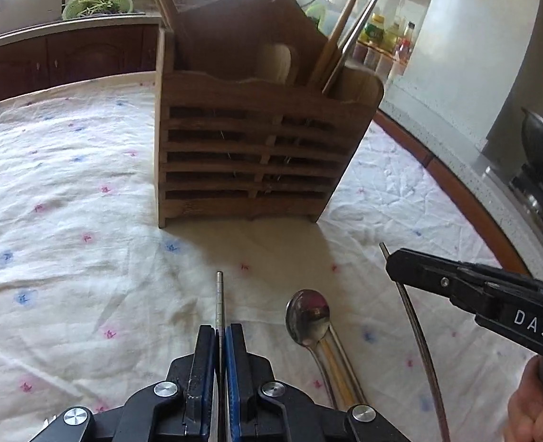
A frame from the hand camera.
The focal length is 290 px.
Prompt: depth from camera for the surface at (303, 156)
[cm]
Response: 20

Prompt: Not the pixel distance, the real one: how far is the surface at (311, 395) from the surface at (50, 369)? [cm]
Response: 15

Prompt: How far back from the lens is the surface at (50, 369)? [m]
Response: 0.11

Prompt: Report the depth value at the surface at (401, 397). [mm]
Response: 164

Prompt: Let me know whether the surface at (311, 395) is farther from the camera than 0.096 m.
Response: yes

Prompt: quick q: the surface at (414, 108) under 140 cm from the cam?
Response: yes

